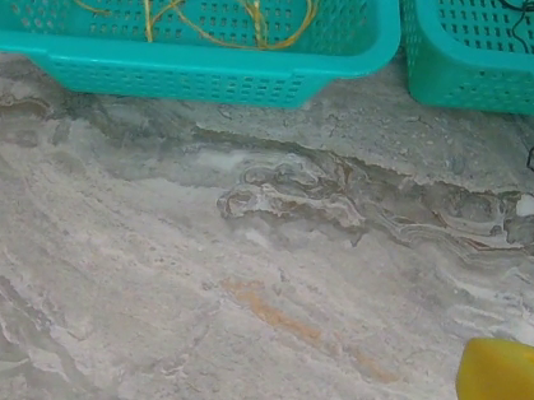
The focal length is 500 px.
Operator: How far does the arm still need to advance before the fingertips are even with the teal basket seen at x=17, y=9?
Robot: 0.28 m in the pointing direction.
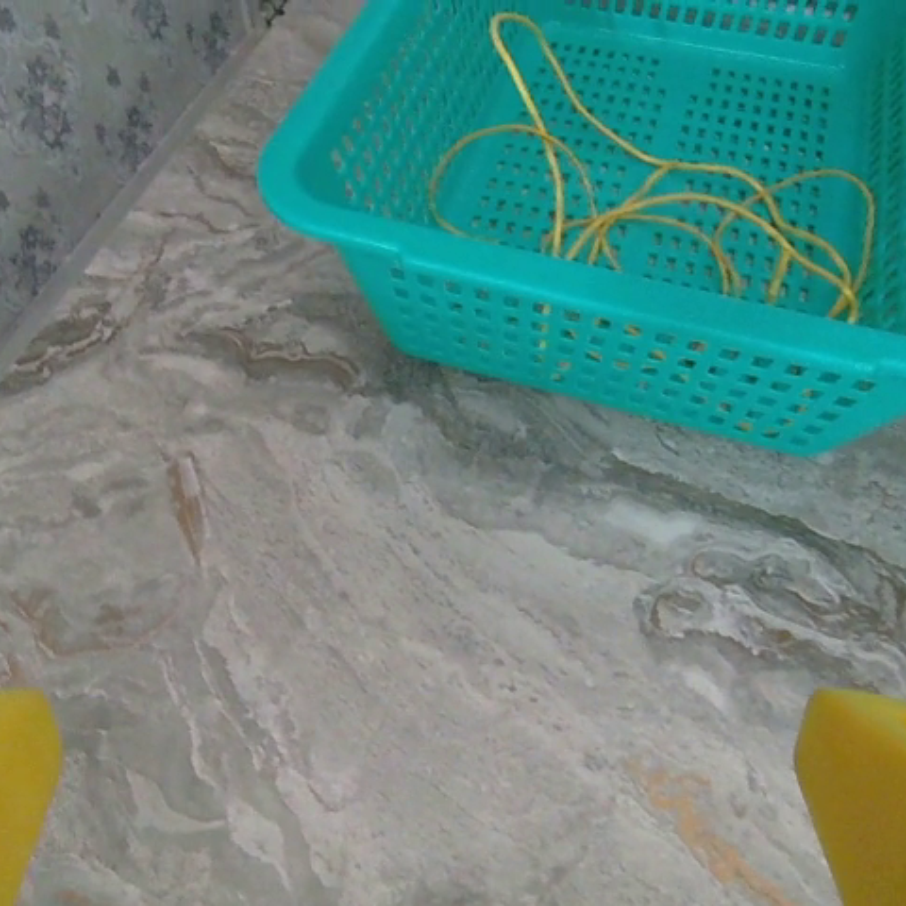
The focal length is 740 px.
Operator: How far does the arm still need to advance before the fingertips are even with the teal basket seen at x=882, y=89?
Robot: 0.37 m in the pointing direction.
